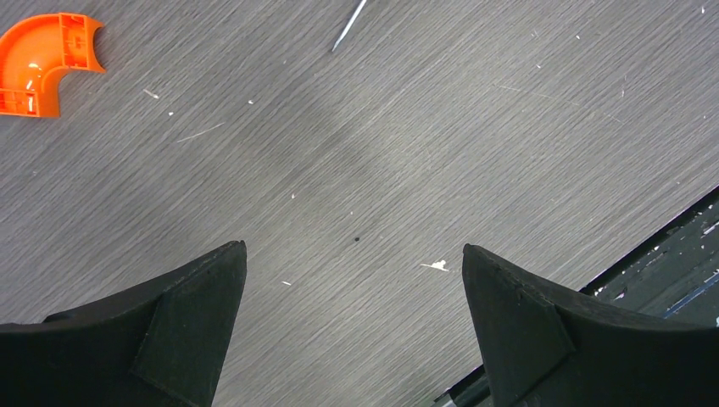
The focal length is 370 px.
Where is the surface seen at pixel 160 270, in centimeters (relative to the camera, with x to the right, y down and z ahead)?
(-15.2, 4.9, 27.9)

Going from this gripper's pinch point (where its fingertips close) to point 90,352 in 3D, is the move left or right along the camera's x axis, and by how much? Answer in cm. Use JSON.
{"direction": "left", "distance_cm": 4.4}

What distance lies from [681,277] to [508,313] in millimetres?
319

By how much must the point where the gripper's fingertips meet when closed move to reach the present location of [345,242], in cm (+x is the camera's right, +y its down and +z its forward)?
(-0.8, 1.0, 13.6)

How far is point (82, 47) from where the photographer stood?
0.227m

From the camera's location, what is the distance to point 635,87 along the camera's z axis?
0.275 m

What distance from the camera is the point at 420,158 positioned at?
0.275 metres

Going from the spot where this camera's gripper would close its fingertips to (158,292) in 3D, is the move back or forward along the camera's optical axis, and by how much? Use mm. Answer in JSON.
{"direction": "back", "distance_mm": 59}

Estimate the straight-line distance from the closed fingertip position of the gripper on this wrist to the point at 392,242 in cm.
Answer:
14.3

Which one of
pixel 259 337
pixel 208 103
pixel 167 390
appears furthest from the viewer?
pixel 259 337

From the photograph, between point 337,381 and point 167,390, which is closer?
point 167,390

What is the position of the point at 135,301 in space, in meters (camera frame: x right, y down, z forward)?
(-0.052, 0.022, 0.084)

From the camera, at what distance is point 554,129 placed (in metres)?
0.278

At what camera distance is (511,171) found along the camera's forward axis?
0.928 feet

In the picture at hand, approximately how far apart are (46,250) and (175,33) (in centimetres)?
18.7

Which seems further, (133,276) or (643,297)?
(643,297)

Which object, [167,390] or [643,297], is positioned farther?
[643,297]

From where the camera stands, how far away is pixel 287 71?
255mm

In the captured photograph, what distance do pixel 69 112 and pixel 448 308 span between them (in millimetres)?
317

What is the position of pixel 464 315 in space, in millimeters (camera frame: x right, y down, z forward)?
(88, 93, 308)

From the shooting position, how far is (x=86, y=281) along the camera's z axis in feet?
0.909

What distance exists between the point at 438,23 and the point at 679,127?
0.209 m

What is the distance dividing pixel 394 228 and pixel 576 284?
0.166 metres

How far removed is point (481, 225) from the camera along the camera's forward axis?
0.291 m

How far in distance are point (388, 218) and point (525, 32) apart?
167mm

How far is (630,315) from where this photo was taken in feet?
0.251

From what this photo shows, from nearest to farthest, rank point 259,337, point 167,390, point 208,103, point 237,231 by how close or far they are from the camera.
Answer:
point 167,390, point 208,103, point 237,231, point 259,337
